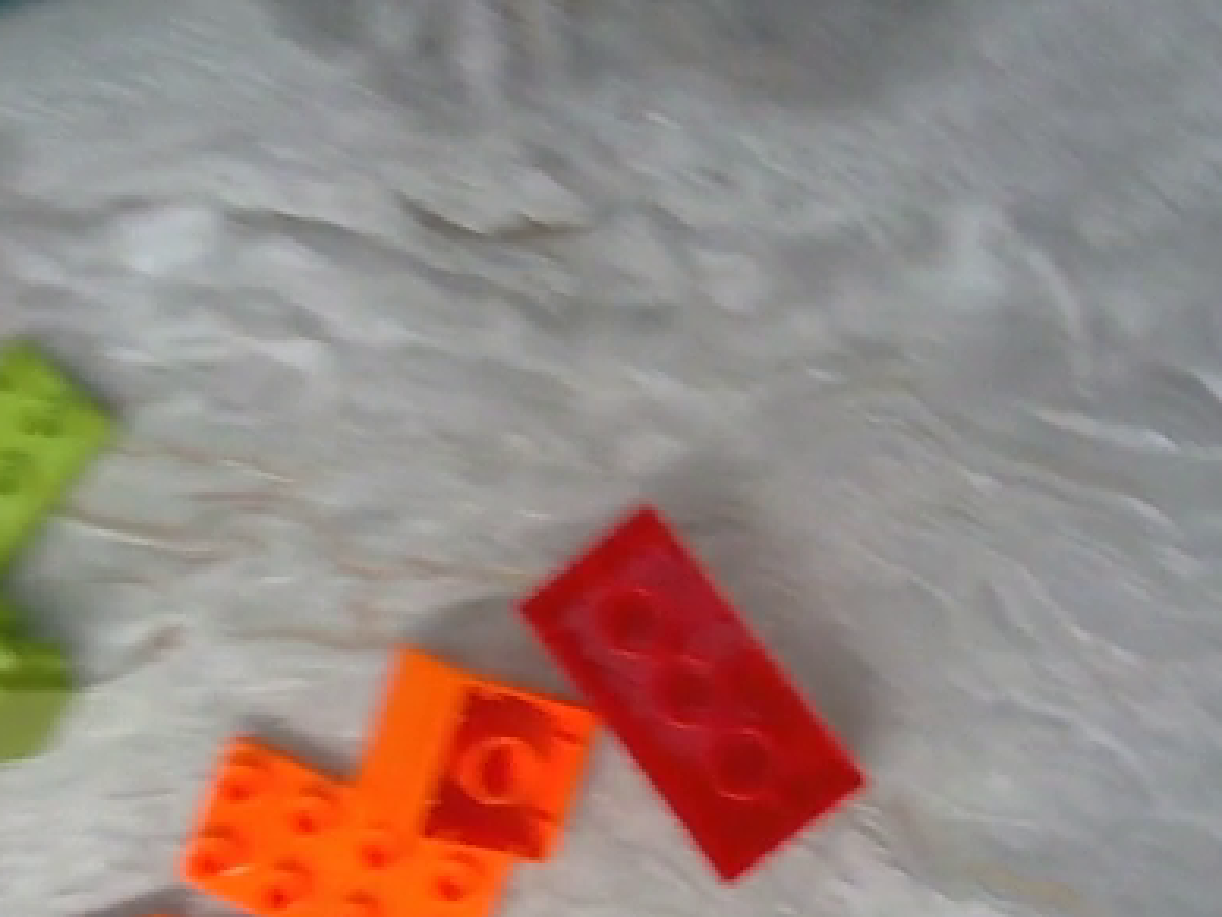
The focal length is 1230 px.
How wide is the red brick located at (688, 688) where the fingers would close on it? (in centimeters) That'd be about 3.1cm.
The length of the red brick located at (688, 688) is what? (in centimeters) 6.3cm or so.
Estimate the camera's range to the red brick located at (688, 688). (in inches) It's about 8.7in away.
